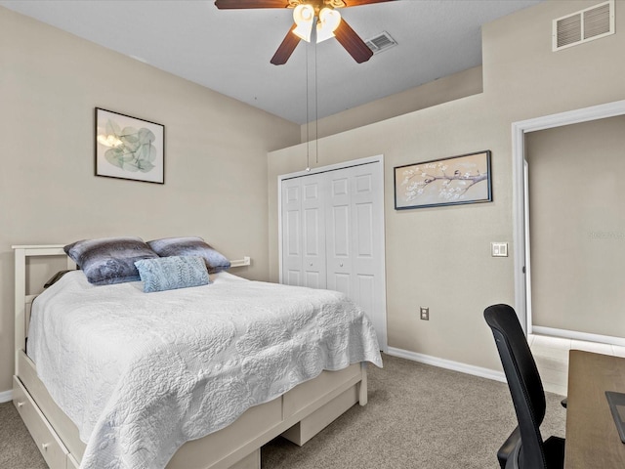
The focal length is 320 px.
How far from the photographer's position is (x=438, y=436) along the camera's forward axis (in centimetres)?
189

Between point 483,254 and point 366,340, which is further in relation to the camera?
point 483,254

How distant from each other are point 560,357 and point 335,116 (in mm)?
3702

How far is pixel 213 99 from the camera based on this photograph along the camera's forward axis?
12.3 ft

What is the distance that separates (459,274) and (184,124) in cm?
314

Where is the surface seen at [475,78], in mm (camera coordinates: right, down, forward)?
(1668, -1598, 3320)

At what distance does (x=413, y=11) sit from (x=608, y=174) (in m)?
2.63

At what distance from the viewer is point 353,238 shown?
11.6 feet

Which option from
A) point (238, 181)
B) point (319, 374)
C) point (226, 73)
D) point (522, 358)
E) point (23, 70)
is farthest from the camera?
point (238, 181)

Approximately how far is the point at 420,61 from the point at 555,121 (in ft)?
4.56

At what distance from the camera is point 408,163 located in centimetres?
313

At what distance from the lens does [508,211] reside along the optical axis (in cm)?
258

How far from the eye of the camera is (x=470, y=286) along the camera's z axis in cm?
277

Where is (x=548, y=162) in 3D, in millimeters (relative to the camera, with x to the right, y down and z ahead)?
(2648, -806, 3635)

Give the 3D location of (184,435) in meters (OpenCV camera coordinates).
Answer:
(-0.49, 0.76, 1.23)

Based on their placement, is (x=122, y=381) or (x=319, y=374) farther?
(x=319, y=374)

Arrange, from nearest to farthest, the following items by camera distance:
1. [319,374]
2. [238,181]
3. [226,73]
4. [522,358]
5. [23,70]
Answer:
1. [522,358]
2. [319,374]
3. [23,70]
4. [226,73]
5. [238,181]

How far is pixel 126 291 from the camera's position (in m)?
2.16

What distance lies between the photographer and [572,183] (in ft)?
11.5

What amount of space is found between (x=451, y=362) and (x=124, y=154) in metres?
3.53

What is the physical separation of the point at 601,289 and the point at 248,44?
13.9ft

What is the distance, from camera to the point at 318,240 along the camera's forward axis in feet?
12.7

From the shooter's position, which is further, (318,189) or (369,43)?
(318,189)
